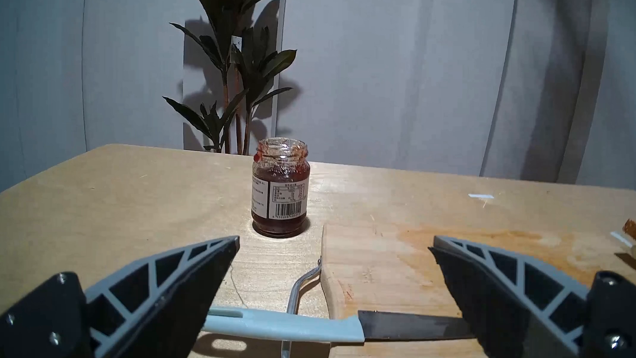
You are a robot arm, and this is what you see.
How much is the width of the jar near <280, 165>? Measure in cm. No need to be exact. About 5 cm.
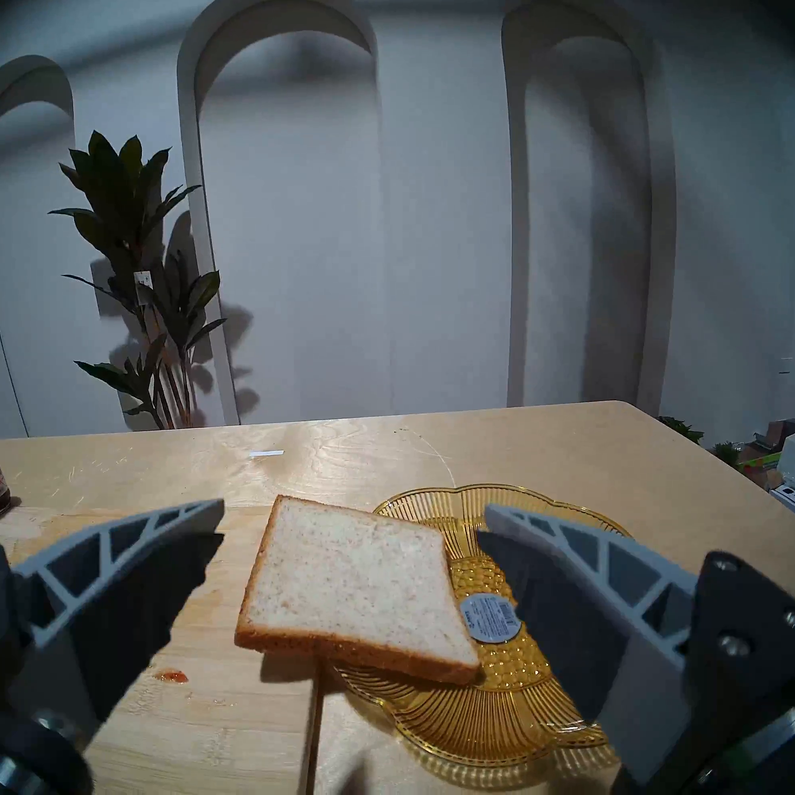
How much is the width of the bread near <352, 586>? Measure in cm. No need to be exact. About 13 cm.
